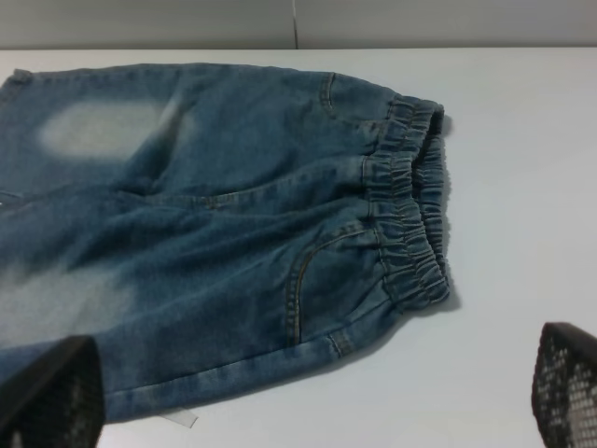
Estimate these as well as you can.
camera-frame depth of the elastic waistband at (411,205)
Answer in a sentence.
Measured from the camera, the elastic waistband at (411,205) is 46.1 centimeters away.
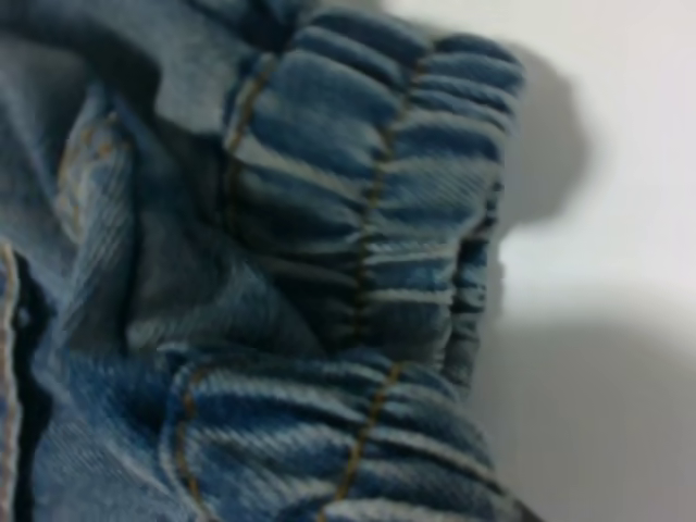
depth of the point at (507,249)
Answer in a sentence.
Measured from the camera, the point at (507,249) is 14.1 centimeters away.
